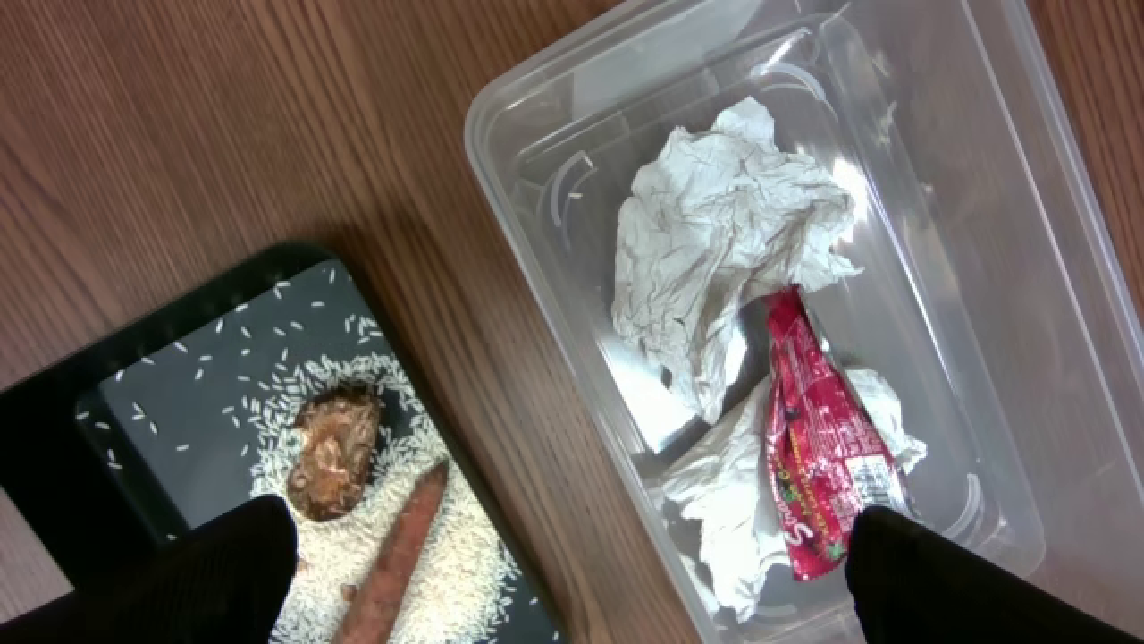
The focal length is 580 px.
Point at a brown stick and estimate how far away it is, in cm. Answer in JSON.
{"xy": [370, 618], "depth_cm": 28.7}
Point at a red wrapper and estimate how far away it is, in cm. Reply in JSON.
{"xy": [832, 467], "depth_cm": 27.3}
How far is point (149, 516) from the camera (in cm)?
30.6
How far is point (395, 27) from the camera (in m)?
0.281
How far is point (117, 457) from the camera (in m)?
0.300
